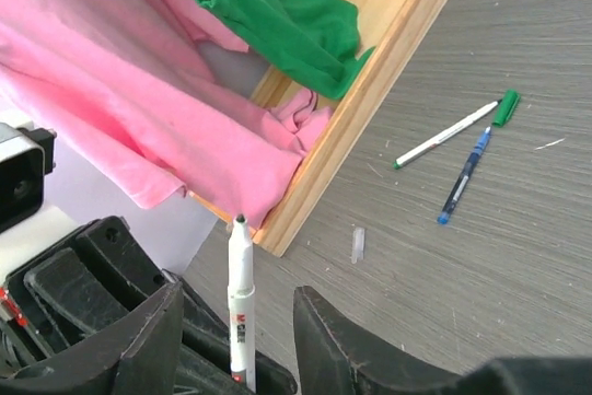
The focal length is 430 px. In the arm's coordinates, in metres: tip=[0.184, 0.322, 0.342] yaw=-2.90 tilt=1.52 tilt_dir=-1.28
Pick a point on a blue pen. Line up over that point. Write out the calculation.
Blue pen: at (474, 158)
Where the gripper would land: (238, 294)
Gap right in the picture ≈ 0.056 m
Gap up in the picture ≈ 0.272 m
Picture right, in the arm's axes = (cos(yaw), sin(yaw)) = (cos(-2.90), sin(-2.90)) = (-0.971, -0.239)
Picture up, in the arm's axes = (-sin(yaw), cos(yaw)) = (0.239, -0.971)
Move = gap right · picture right + gap up · picture up = 0.056 · (-0.971, -0.239) + 0.272 · (0.239, -0.971) = (0.011, -0.277) m
New position = tip + move = (0.184, 0.322) + (0.011, -0.277) = (0.195, 0.045) m
Length of the move = √(0.011² + (-0.277)²) = 0.277 m
Lined up already (within 0.02 m)? 0.277 ≥ 0.02, so no
